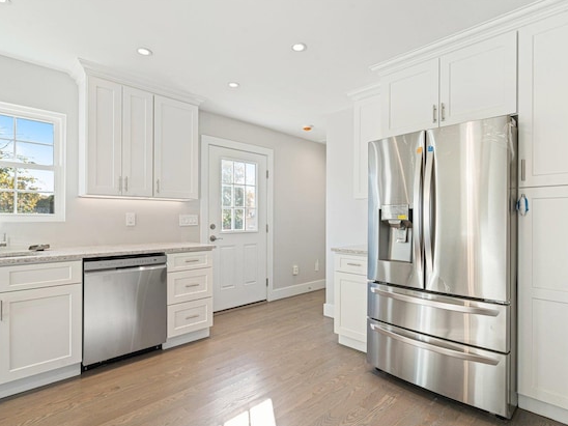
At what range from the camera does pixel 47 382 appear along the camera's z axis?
240cm

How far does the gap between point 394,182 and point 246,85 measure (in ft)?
5.90

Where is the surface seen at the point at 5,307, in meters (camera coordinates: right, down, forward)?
(-1.86, 0.63, 2.22)

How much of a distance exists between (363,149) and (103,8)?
7.66ft

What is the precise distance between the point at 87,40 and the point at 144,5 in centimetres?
72

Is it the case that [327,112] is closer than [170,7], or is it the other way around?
[170,7]

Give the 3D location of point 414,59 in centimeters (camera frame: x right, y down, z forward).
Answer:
(103, -121, 248)

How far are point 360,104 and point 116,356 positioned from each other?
10.5 ft

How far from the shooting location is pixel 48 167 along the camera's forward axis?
2.97m

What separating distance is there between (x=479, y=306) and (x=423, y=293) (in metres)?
0.34

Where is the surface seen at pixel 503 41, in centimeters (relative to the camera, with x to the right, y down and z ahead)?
(144, -112, 204)

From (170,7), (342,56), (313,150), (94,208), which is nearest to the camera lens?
(170,7)

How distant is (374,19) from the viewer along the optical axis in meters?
2.08

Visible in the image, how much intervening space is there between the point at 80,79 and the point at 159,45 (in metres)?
0.98

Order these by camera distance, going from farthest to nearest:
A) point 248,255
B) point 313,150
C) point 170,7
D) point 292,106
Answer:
point 313,150, point 248,255, point 292,106, point 170,7

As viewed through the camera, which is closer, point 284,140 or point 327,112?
point 327,112

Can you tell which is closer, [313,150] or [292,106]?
[292,106]

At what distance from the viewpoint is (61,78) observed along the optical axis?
9.79 ft

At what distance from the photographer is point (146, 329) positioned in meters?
2.82

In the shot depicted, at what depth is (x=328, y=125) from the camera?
399 centimetres

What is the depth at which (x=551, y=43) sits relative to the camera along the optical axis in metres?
1.85

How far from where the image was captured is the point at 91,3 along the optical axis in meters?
2.02

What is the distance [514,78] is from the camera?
1.98 metres
